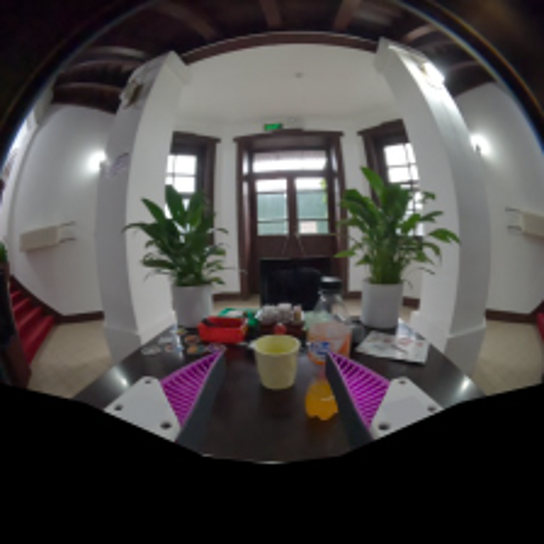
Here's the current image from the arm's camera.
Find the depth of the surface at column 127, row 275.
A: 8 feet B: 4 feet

B

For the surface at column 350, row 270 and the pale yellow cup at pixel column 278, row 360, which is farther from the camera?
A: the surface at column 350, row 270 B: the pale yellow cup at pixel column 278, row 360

A

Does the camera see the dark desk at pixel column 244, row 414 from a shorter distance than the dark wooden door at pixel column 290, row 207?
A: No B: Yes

B

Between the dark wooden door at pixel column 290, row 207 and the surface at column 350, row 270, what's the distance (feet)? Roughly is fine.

5 feet.

